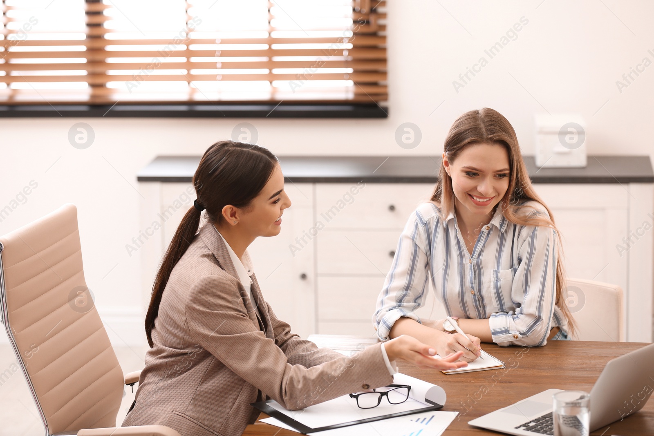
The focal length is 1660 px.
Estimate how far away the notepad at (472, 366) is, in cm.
444.0
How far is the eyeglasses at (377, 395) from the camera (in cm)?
427.5
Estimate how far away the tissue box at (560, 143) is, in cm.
612.8
